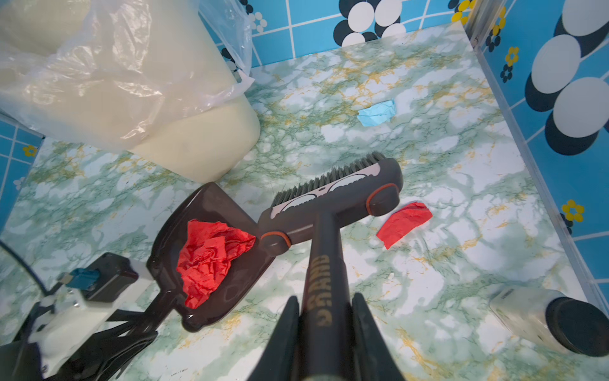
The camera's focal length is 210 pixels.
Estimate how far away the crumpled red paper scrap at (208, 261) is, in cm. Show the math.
Real size ~ 7.3 cm
Edges: (186, 242), (226, 276)
Size in pixels = sqrt((226 - 186)**2 + (276 - 242)**2) = 52 px
Depth = focal length * real size / size in pixels = 210 * 7.3 / 52 = 29.5 cm
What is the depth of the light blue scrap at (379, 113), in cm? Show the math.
Real size ~ 7.3 cm
Edges: (359, 121), (395, 107)
Size in pixels = sqrt((395 - 359)**2 + (121 - 107)**2) = 39 px
Depth = focal length * real size / size in pixels = 210 * 7.3 / 39 = 39.3 cm
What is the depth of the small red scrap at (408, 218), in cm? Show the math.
Real size ~ 9.0 cm
Edges: (380, 239), (426, 206)
Size in pixels = sqrt((426 - 380)**2 + (239 - 206)**2) = 57 px
Depth = focal length * real size / size in pixels = 210 * 9.0 / 57 = 33.2 cm
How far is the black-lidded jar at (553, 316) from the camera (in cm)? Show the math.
Real size ~ 5.9 cm
Edges: (542, 345), (562, 293)
Size in pixels = sqrt((562 - 542)**2 + (345 - 293)**2) = 56 px
Depth = focal length * real size / size in pixels = 210 * 5.9 / 56 = 22.1 cm
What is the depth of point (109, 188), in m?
0.48
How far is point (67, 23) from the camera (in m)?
0.18
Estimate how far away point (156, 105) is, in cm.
24.2
